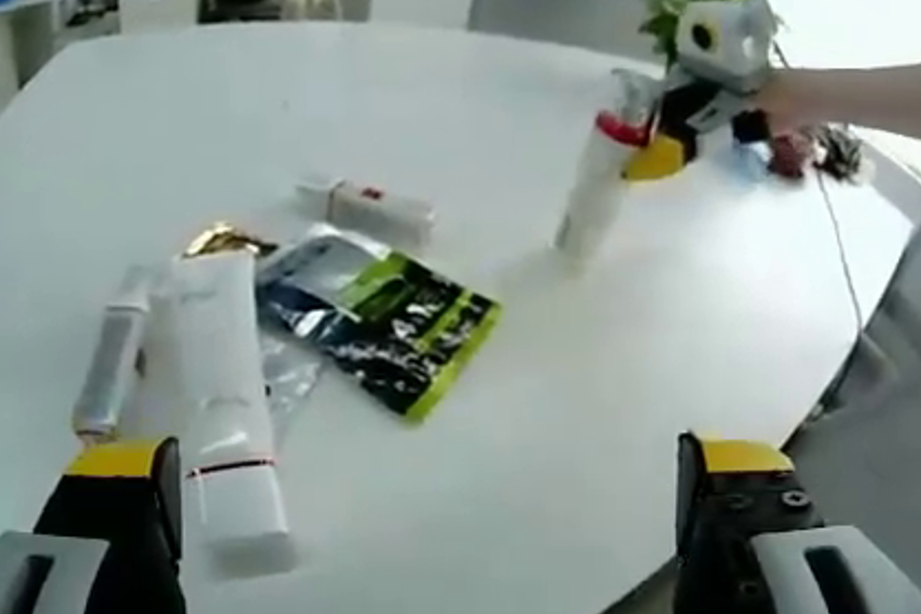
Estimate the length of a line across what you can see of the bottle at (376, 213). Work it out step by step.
Real size: about 11.3 cm
Endpoints: (299, 192), (431, 228)
Apparent size = sqrt((431 - 299)^2 + (228 - 192)^2) = 137 px
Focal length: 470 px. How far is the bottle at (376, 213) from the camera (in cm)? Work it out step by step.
Distance = focal length * real size / apparent size = 470 * 11.3 / 137 = 38.8 cm
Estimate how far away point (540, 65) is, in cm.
101.2
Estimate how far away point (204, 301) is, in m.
0.24
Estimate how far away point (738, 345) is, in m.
0.32
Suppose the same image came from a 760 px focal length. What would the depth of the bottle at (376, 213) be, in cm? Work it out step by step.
Distance = focal length * real size / apparent size = 760 * 11.3 / 137 = 62.7 cm
